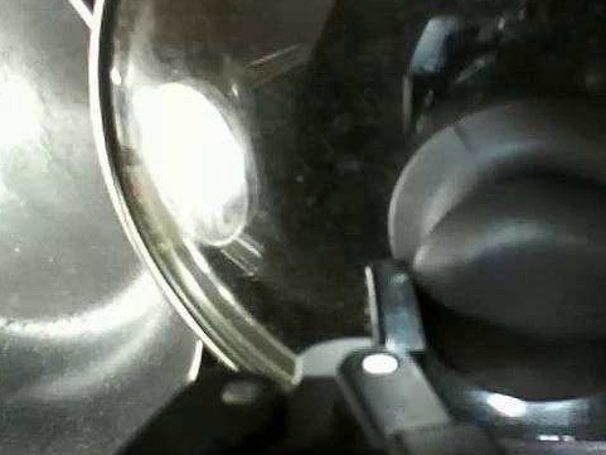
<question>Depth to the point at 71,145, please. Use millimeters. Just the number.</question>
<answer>331</answer>
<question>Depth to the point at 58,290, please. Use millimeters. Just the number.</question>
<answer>369</answer>
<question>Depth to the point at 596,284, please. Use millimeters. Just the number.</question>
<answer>152</answer>
